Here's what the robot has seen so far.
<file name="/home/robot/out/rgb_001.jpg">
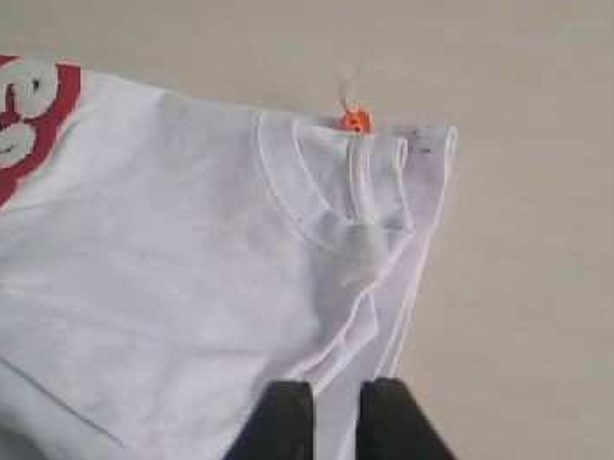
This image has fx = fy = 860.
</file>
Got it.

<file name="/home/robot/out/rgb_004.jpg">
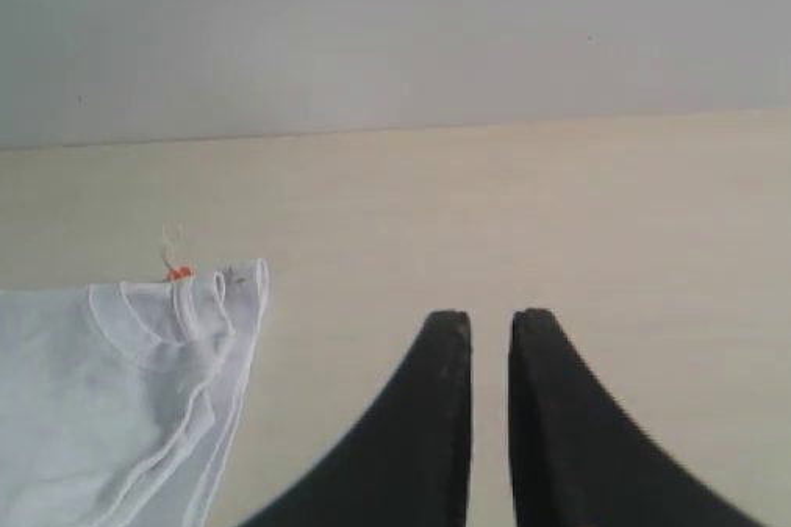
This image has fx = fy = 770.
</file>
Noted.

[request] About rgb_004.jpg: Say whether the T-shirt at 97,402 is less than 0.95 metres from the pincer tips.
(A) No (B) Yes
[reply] (B) Yes
